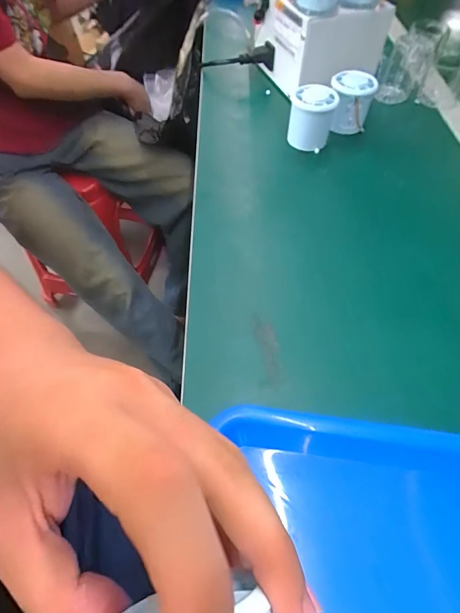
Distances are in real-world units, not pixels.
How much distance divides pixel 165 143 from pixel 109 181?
0.16 meters

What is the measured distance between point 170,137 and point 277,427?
0.71 metres

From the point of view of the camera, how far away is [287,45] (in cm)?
49.2

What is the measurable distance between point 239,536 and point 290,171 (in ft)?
1.42

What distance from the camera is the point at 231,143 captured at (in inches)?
19.21

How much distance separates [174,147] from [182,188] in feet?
0.29

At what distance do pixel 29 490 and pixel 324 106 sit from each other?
1.507 feet

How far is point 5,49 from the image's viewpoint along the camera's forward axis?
22.16 inches

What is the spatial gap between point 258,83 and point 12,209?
1.761ft

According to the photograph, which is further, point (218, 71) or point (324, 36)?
point (218, 71)

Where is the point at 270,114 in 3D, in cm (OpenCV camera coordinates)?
(6.0, -28.8, 52.4)

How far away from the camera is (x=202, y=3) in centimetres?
75.2

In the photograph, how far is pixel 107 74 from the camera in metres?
0.73

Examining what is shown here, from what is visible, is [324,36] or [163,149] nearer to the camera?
[324,36]

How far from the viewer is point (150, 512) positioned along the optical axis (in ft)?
0.28

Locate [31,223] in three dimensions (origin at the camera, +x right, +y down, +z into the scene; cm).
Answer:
(-41.3, -17.2, 72.7)

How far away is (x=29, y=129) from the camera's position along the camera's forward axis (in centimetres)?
72.1

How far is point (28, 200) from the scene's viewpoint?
713mm

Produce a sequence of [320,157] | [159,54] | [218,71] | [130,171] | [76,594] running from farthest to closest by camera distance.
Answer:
1. [159,54]
2. [130,171]
3. [218,71]
4. [320,157]
5. [76,594]

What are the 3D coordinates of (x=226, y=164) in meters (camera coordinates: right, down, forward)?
(-0.004, -0.185, 0.454)

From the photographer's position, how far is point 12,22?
600mm

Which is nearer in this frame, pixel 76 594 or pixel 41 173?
pixel 76 594

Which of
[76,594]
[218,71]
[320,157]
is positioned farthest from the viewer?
[218,71]
